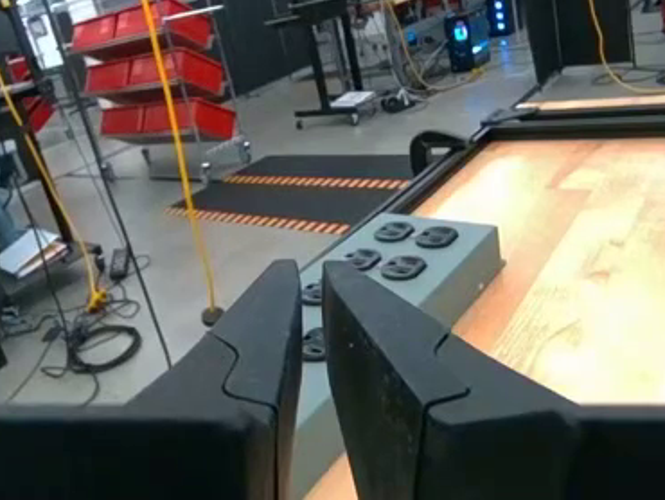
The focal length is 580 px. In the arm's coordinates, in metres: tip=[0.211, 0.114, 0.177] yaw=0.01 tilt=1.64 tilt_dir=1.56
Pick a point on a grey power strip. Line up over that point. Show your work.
Grey power strip: at (466, 265)
Where the gripper would land: below the picture
Offset right in the picture ≈ 0.097 m
Offset up in the picture ≈ 0.291 m
Picture right, in the arm's axes = (cos(yaw), sin(yaw)) = (cos(0.01), sin(0.01)) = (1.000, 0.010)
Picture up, in the arm's axes = (-sin(yaw), cos(yaw)) = (-0.010, 1.000)
Move = offset right · picture right + offset up · picture up = 0.097 · (1.000, 0.010) + 0.291 · (-0.010, 1.000) = (0.094, 0.292) m
New position = tip + move = (0.211, 0.114) + (0.094, 0.292) = (0.305, 0.406) m
Length of the move = √(0.094² + 0.292²) = 0.307 m
Lined up before the move (within 0.02 m)? 0.307 ≥ 0.02, so no
